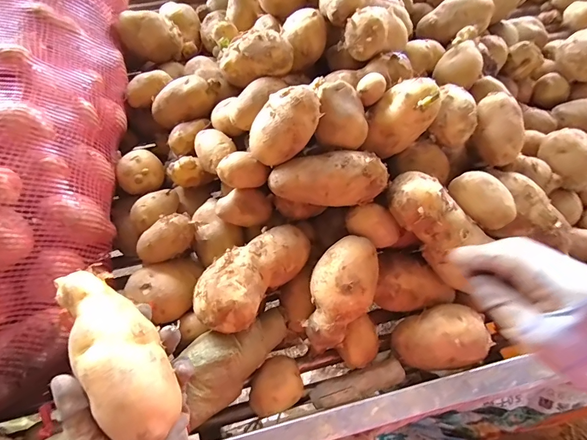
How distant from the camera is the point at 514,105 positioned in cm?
44.2

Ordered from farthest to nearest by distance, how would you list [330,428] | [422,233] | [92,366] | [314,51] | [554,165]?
[554,165] > [314,51] > [422,233] > [330,428] > [92,366]

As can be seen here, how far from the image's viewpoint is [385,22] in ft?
1.358

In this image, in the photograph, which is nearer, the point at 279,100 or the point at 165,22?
the point at 279,100

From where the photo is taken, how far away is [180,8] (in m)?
0.609

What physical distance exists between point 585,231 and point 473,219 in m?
0.184

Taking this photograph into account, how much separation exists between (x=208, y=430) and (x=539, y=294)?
34.8 centimetres

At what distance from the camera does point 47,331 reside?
334 millimetres

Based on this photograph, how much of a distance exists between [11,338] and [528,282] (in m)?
0.444

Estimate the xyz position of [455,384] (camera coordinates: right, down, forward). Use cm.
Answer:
(16.2, 16.6, 38.4)

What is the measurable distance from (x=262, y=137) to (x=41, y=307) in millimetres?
275

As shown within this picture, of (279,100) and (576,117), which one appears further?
(576,117)

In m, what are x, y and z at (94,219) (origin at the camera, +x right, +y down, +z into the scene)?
(-0.215, -0.001, 0.381)

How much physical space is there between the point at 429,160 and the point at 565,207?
208 millimetres

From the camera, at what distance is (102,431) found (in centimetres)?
26.4

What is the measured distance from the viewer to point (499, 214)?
410mm

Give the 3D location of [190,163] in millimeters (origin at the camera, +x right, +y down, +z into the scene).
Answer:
(-129, -71, 451)

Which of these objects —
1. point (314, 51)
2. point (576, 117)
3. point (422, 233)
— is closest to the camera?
point (422, 233)

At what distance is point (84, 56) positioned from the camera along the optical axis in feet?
1.549

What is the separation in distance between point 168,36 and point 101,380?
1.658ft

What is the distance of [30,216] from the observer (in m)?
0.336

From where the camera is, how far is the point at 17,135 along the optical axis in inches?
13.63
